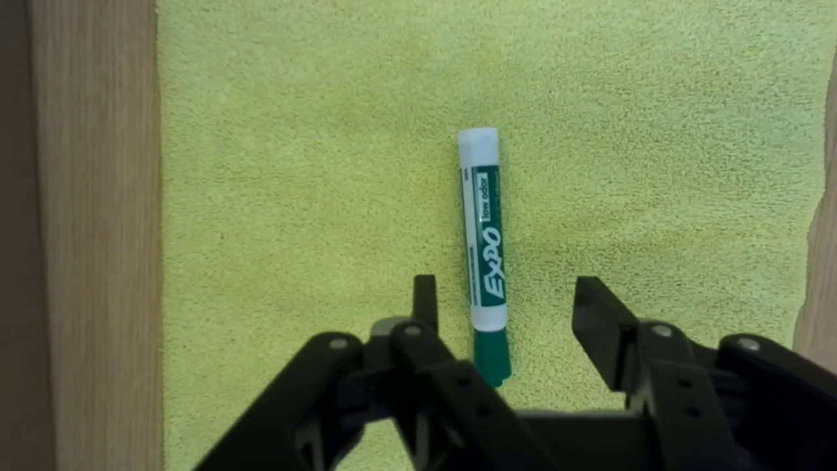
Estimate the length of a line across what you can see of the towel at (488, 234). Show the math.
True size ≈ 31.3 cm
Edge pixels: (163, 234), (805, 234)
Size in the image = 805 − 163 = 642 px
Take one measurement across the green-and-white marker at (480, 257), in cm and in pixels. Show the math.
True size ≈ 1.7 cm
Edge pixels: (466, 258), (503, 256)
Size in the image = √((503 − 466)² + (258 − 256)²) = 37 px
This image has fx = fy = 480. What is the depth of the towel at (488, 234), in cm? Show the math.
Distance from the camera = focal length × true size / size in the image = 480 × 31.3 / 642 = 23.4 cm
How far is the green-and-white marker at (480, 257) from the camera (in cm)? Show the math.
Distance from the camera = focal length × true size / size in the image = 480 × 1.7 / 37 = 22.1 cm
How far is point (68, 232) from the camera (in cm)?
24.6
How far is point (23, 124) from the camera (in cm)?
24.0
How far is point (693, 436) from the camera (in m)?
0.080
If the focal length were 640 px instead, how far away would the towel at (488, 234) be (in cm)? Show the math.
Distance from the camera = focal length × true size / size in the image = 640 × 31.3 / 642 = 31.2 cm
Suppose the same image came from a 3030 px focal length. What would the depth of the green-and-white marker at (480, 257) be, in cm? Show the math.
Distance from the camera = focal length × true size / size in the image = 3030 × 1.7 / 37 = 139.2 cm
